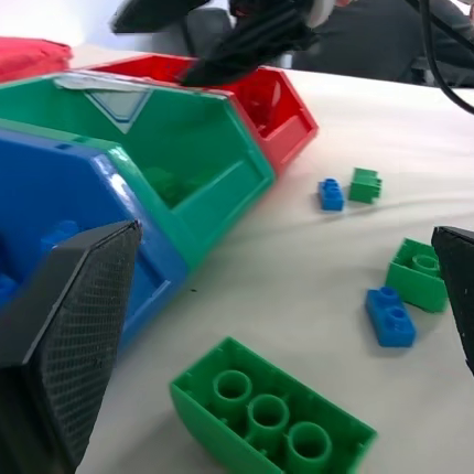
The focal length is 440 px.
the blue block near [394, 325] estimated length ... 1 in
